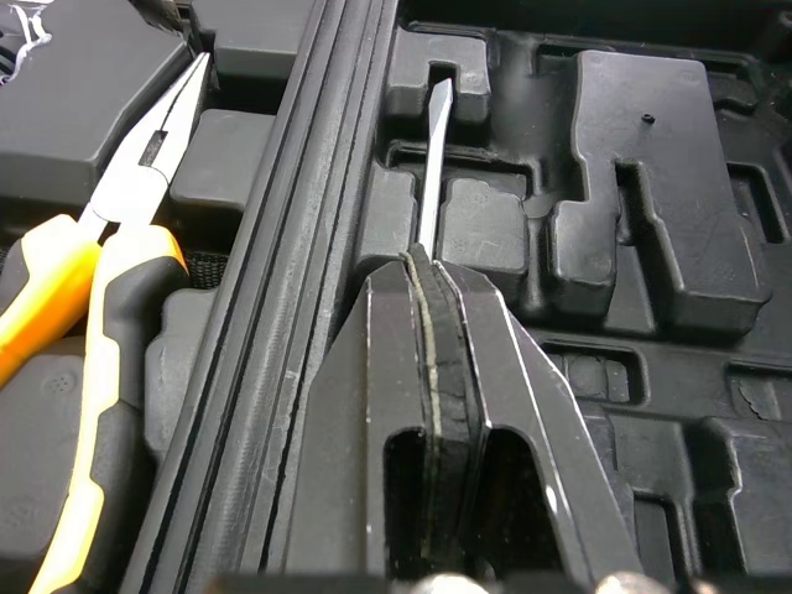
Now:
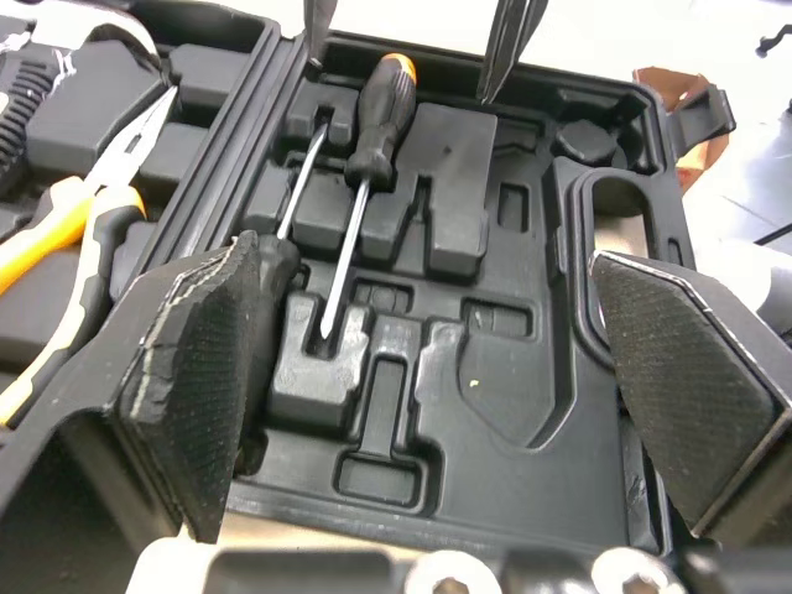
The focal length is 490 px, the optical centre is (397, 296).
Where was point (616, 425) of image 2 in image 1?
out of view
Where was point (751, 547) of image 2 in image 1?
on the gripper
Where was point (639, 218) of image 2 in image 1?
out of view
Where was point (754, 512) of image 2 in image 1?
out of view
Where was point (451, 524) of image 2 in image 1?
out of view
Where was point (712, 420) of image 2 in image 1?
on the gripper
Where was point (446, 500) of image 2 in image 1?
out of view
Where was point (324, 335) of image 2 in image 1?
hidden
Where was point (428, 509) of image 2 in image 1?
out of view
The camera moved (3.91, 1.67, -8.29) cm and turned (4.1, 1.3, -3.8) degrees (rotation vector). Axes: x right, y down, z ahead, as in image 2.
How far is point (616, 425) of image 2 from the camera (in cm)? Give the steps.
Match in image 1: out of view, so can't triangulate
Depth ≈ 16.5 cm
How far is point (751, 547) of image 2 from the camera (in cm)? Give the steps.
Match in image 1: it moves with the camera, so can't triangulate
Depth ≈ 6.2 cm
